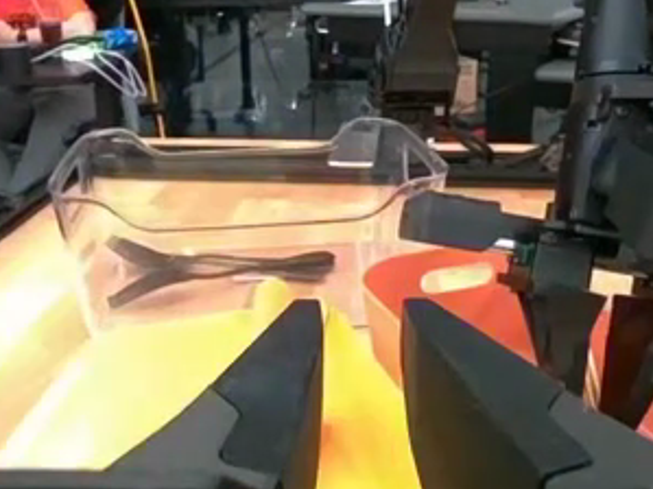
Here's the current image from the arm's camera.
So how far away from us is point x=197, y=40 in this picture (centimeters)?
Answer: 341.2 centimeters
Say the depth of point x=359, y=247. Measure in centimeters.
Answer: 60.2 centimeters
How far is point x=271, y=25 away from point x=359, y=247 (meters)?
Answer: 3.029 meters
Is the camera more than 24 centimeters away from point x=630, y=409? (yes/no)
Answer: Yes
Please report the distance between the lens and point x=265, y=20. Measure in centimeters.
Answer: 340.6 centimeters
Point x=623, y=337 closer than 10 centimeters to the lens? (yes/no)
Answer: No
